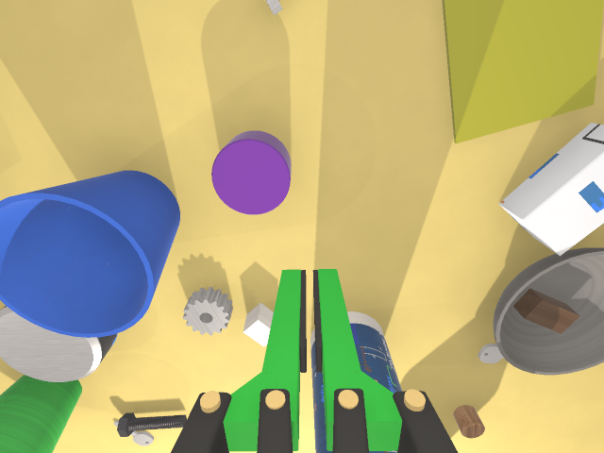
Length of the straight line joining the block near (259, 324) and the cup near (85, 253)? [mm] 137 mm.
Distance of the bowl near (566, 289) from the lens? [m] 0.276 m.
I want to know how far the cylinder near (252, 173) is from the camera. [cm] 20.0 cm.
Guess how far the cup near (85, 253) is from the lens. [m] 0.223 m.
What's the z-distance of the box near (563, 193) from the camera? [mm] 210 mm.
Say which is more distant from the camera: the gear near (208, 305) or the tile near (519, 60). The gear.
